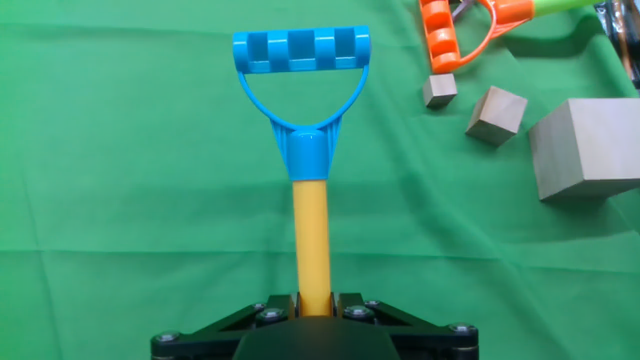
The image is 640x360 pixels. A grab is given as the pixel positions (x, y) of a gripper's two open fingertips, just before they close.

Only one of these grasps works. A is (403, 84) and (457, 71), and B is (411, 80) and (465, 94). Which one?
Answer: B

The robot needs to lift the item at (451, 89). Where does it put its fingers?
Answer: [[411, 94], [462, 92]]

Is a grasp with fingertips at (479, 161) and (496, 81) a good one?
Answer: Yes

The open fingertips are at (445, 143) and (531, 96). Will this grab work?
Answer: No

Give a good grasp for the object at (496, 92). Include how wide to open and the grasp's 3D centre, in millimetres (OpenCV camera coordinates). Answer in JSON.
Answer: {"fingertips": [[459, 153], [520, 91]], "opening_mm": 80, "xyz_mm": [136, -44, 369]}

